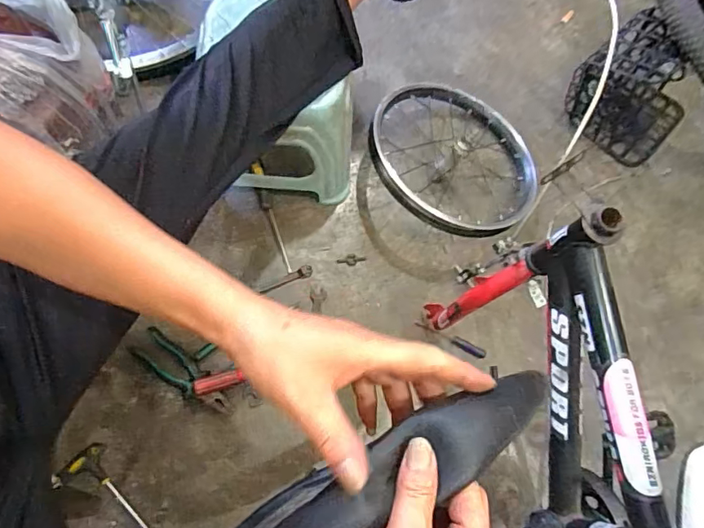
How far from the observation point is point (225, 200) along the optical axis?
90.4 cm

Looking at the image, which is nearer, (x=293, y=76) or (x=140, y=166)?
(x=140, y=166)

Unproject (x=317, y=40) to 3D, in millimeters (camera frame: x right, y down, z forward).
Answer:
(-50, -299, 714)

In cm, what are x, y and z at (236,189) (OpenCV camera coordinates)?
(-20.9, -13.1, 90.6)

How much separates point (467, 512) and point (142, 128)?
52.5cm

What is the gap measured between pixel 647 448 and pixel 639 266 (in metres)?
0.525

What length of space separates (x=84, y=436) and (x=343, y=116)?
0.633 meters

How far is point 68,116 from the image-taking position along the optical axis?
2.102ft

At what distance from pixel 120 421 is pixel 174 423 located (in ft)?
0.274

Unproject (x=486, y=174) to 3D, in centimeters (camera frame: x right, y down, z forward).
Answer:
(24.5, -16.2, 99.4)

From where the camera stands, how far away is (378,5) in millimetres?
1115

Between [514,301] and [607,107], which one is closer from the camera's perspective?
[514,301]

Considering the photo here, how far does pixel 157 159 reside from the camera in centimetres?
59.7

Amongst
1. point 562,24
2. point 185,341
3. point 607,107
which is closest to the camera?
point 185,341

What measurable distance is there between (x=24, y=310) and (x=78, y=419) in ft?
1.174

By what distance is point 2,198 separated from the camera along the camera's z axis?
1.021ft

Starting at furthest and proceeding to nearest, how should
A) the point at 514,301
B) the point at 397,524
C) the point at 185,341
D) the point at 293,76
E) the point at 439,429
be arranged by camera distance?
the point at 514,301 > the point at 185,341 > the point at 293,76 > the point at 439,429 > the point at 397,524

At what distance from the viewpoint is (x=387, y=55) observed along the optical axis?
1.084m

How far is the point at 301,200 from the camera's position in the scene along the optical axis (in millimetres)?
938

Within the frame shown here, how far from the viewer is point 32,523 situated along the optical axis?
0.380 meters

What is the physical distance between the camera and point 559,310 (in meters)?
0.607

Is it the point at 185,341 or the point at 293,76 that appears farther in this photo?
the point at 185,341

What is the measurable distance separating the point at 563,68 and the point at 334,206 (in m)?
0.544
